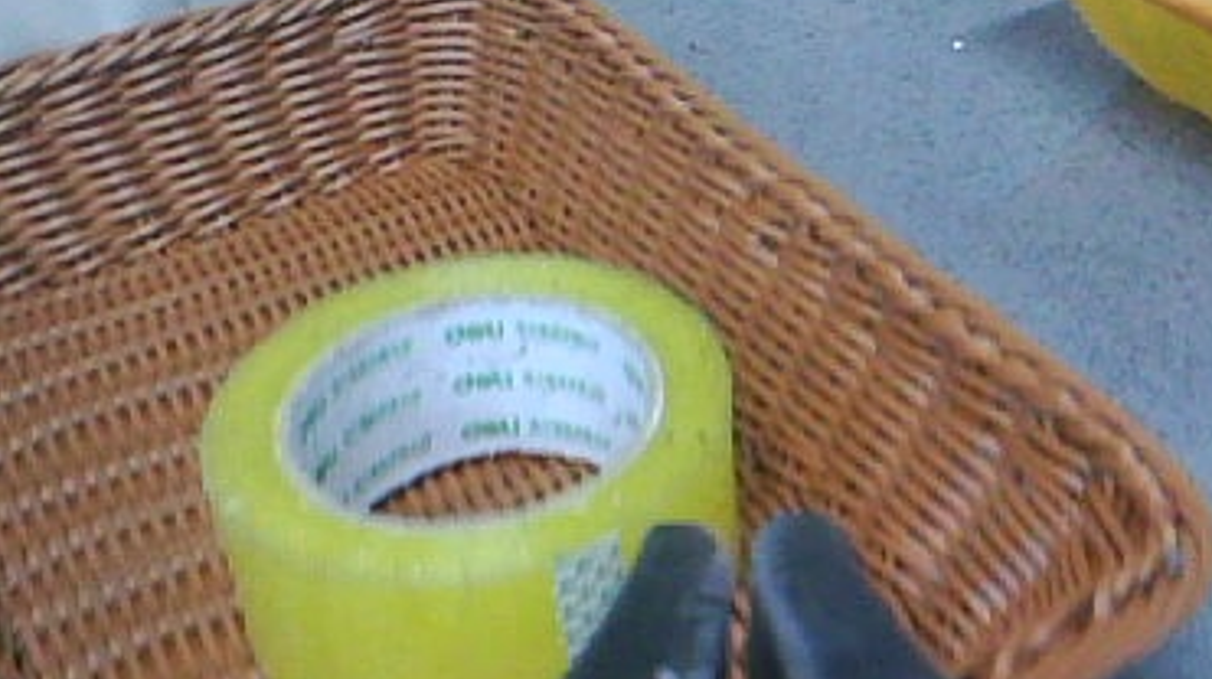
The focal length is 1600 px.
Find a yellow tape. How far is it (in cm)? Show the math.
Pixel: (416, 638)
Edge pixels: (238, 573), (729, 425)
Apparent size = √((729 − 238)² + (573 − 425)²) = 513 px
Actual size ≈ 9.9 cm
Distance = focal length × actual size ÷ apparent size = 1600 × 9.9 ÷ 513 = 30.9 cm
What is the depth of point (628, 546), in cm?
30.3
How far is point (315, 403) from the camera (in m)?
0.348
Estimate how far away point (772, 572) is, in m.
0.100
